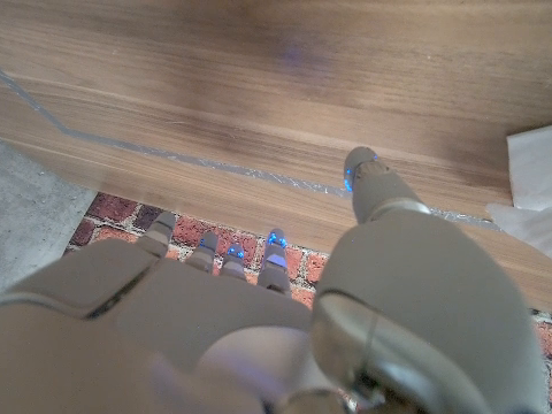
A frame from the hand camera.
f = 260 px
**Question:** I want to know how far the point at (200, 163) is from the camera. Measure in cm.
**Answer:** About 30.8 centimetres from the camera.

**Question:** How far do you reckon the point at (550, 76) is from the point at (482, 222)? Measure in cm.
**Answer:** The distance is about 16.8 centimetres.

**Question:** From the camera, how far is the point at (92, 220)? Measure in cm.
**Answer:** Maybe 55.6 centimetres.

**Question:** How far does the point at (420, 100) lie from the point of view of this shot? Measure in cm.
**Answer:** Approximately 16.0 centimetres.

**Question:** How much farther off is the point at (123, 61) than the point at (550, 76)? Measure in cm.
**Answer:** Looks like 5.7 centimetres.

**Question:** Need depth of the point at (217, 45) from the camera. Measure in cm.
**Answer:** Estimated at 15.9 centimetres.

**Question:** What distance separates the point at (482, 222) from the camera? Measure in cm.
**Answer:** 26.6 centimetres from the camera.

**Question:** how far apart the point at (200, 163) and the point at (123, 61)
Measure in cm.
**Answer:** I'd say 13.2 centimetres.

